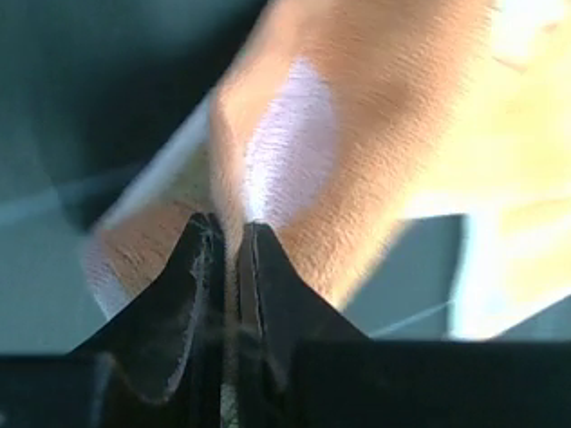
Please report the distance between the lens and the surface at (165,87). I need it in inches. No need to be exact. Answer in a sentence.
Looking through the camera, the surface at (165,87) is about 6 in away.
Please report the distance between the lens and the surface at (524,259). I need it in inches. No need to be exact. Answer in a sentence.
Looking through the camera, the surface at (524,259) is about 10 in away.
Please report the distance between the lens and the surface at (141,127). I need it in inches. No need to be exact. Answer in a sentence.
Looking through the camera, the surface at (141,127) is about 7 in away.
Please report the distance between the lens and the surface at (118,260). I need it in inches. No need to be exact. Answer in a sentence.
Looking through the camera, the surface at (118,260) is about 7 in away.
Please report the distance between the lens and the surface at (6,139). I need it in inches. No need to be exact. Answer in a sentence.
Looking through the camera, the surface at (6,139) is about 6 in away.
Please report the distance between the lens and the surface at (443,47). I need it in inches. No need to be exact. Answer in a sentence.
Looking through the camera, the surface at (443,47) is about 6 in away.
